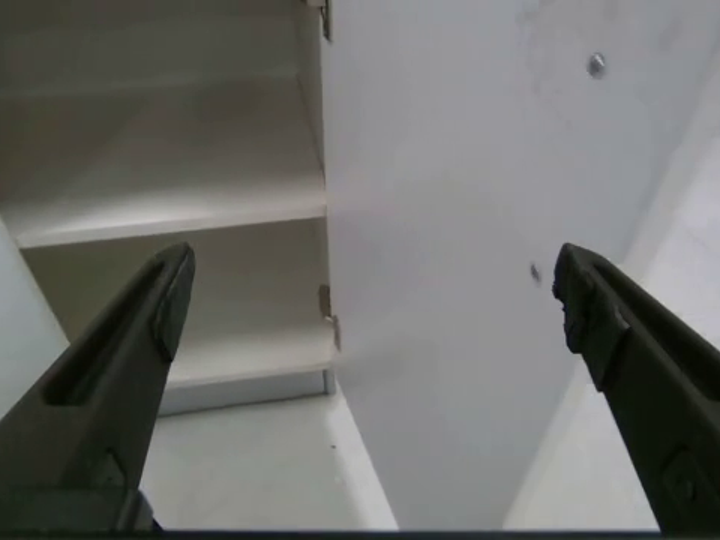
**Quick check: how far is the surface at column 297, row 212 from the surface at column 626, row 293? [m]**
0.502 metres

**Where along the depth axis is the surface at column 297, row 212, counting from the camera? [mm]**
582 millimetres

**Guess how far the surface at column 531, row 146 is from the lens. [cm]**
20.8 centimetres

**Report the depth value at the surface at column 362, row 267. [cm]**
49.9 centimetres

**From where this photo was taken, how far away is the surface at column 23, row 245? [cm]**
54.4 centimetres

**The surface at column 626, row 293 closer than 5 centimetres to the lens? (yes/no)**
No

